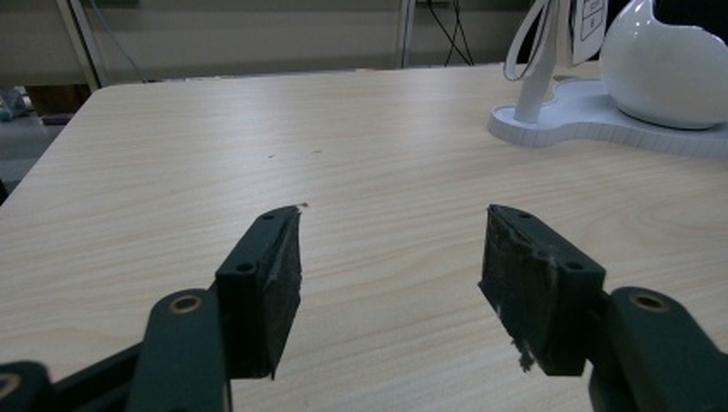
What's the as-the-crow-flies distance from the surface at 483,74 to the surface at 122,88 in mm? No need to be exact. 405 mm
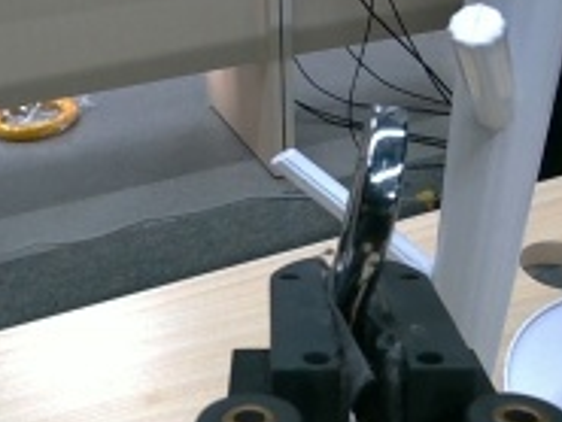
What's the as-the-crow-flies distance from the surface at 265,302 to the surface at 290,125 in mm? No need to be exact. 1278 mm
